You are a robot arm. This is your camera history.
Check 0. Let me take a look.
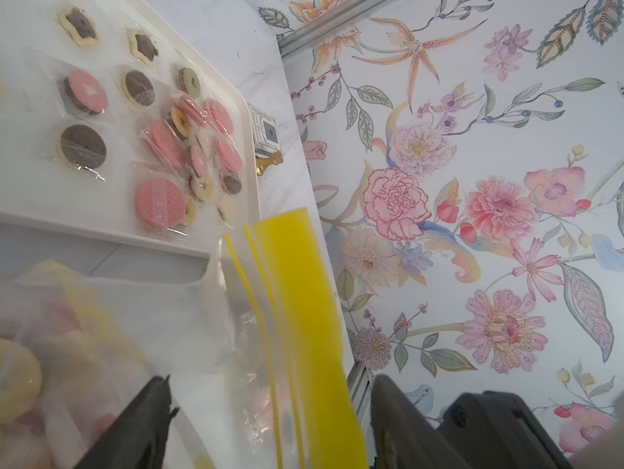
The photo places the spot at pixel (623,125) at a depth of 0.595 meters.
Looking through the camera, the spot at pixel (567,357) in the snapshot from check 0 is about 0.646 meters away.
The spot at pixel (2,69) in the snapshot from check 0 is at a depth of 0.167 meters.
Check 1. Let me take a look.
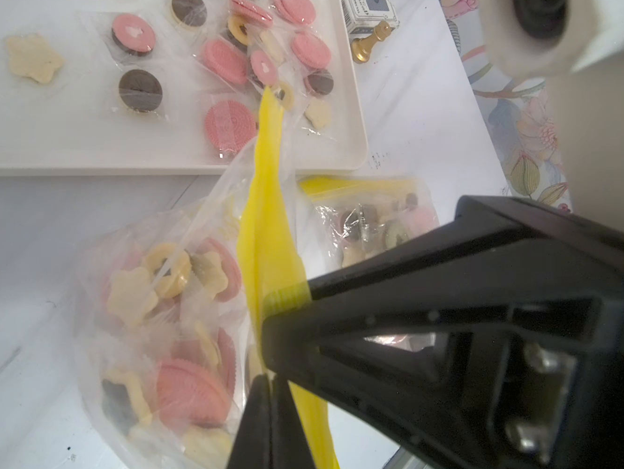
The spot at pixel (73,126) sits 0.193 meters from the camera.
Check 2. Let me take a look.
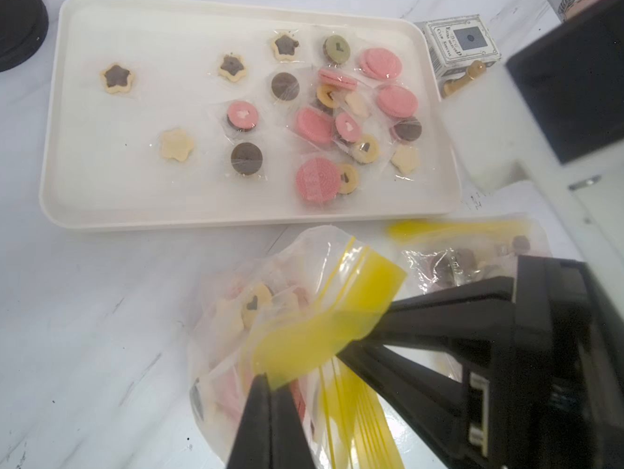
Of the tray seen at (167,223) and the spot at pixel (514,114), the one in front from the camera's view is the spot at pixel (514,114).
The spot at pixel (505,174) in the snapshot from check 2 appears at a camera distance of 0.089 meters.
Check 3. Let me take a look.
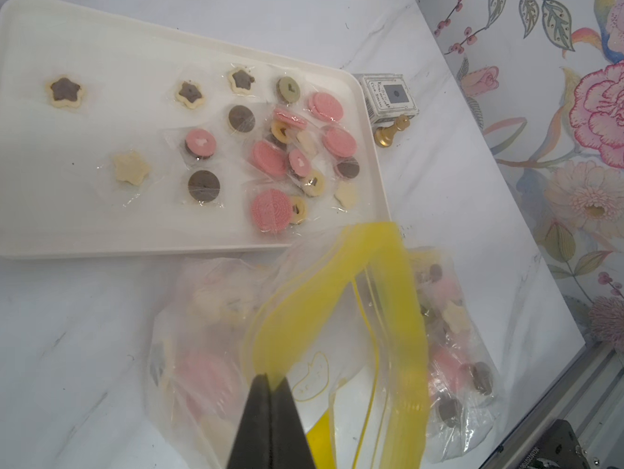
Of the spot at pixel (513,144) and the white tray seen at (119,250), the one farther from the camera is the spot at pixel (513,144).
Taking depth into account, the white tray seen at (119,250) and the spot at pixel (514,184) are 0.687 meters apart.
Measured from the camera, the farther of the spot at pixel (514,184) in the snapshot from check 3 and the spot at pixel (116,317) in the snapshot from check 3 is the spot at pixel (514,184) in the snapshot from check 3.
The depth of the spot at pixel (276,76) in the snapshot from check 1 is 0.282 meters.
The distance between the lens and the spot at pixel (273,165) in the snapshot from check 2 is 0.305 meters.
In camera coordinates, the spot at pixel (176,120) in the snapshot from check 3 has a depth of 0.301 meters.
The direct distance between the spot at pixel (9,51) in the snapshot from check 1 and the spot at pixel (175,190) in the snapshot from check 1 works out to 0.133 meters.
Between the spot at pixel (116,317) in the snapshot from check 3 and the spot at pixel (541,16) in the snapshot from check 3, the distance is 0.740 meters.
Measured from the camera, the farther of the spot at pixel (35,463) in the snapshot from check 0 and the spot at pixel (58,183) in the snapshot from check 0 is the spot at pixel (58,183) in the snapshot from check 0.
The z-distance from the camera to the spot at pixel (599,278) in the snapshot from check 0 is 0.622 meters.
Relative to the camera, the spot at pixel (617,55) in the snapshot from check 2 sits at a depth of 0.075 meters.
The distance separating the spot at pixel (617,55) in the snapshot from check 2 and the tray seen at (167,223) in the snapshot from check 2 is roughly 0.266 meters.
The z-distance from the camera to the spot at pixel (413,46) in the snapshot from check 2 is 0.386 meters.
